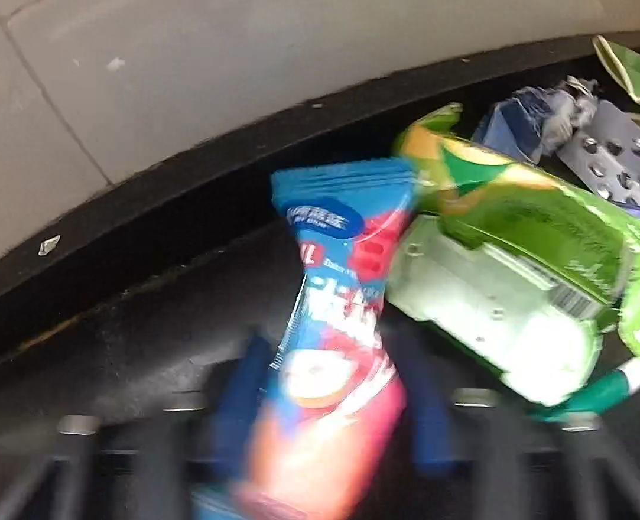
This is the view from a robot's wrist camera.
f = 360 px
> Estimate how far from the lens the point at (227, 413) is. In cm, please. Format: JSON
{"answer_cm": 7.9}
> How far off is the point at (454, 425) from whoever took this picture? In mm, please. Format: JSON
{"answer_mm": 69}
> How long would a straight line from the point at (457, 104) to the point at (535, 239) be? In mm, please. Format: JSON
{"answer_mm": 66}
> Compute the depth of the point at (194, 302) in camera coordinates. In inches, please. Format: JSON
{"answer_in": 5.6}
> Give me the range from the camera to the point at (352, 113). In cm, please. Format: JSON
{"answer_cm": 12.7}
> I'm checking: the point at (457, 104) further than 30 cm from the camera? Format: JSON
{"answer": false}
